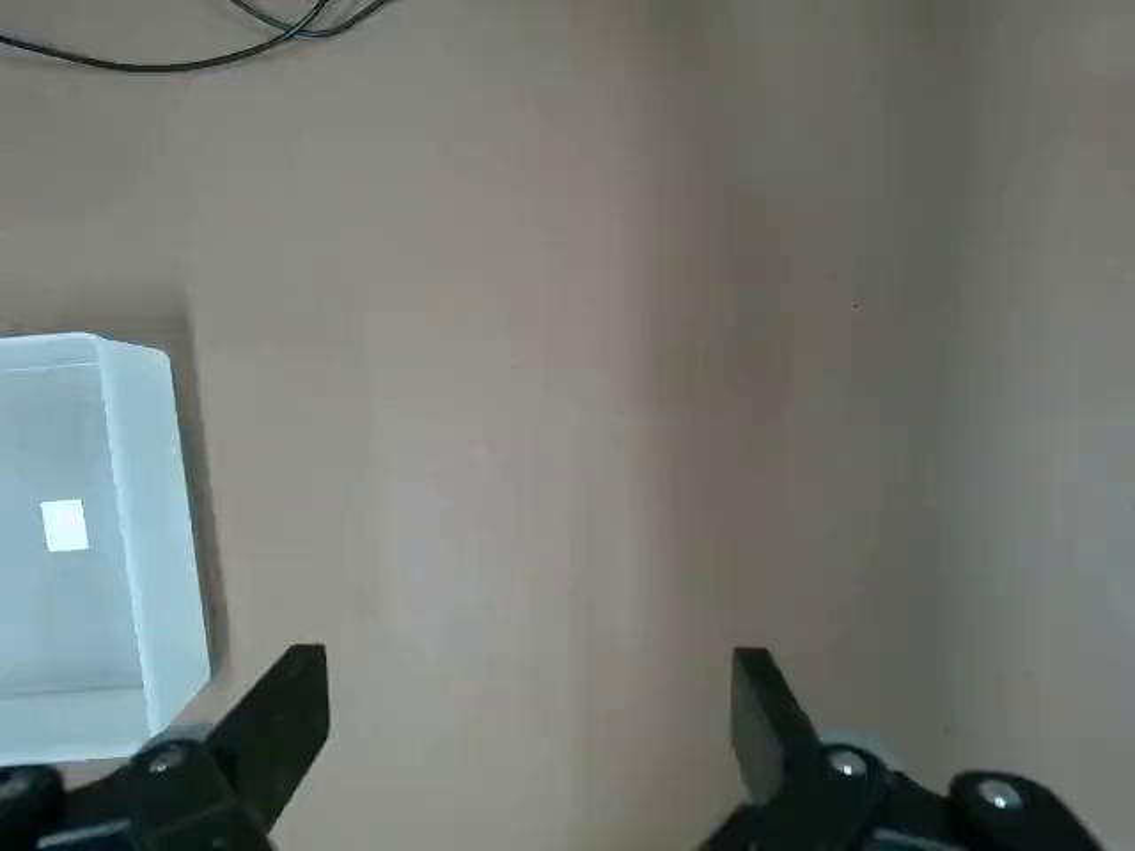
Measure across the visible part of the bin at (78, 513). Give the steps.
Actual size ≈ 32.1 cm
Edges: (104, 339), (104, 756)
Size in the image = 756 - 339 = 417 px
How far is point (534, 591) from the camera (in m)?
0.61
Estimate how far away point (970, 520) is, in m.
0.61
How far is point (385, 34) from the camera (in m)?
0.58
